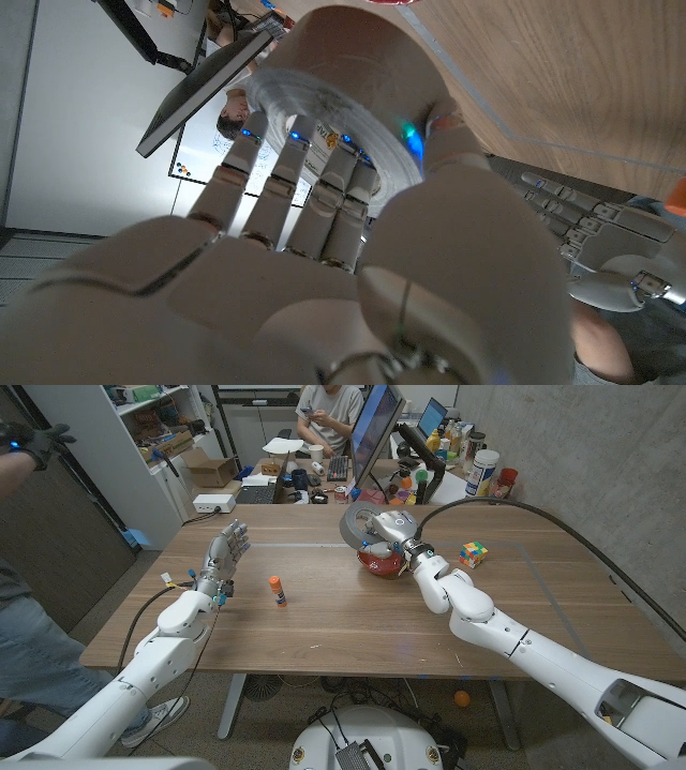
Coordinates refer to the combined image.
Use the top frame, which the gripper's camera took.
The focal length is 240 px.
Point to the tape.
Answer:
[354,79]

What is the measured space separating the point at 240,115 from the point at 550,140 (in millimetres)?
1543

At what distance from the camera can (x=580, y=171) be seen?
53.3cm

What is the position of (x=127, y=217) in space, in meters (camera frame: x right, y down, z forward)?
(-1.682, 0.144, 1.903)

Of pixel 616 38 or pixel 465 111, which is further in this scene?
pixel 465 111

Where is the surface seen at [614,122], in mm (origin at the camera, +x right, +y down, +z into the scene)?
(358, -91, 309)

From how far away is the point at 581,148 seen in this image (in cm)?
42.8

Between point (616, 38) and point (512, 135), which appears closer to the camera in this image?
point (616, 38)

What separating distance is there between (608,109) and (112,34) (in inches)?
92.22

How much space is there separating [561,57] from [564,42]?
2.3 centimetres

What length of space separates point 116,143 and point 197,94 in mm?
1800

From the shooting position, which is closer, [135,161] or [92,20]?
[92,20]

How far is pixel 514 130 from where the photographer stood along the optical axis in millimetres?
479

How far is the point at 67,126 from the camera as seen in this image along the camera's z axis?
5.154 feet

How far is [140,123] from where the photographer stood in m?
1.754

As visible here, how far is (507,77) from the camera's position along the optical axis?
1.056 ft

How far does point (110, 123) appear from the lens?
1675mm

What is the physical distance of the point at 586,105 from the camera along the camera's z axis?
0.303m
